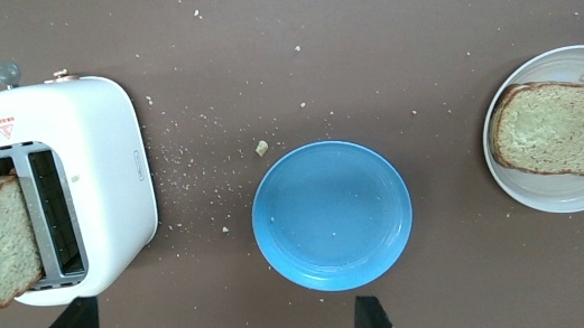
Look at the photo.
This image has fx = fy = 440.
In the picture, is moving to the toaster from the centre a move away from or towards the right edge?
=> Away from
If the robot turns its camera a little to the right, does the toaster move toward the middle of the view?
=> No
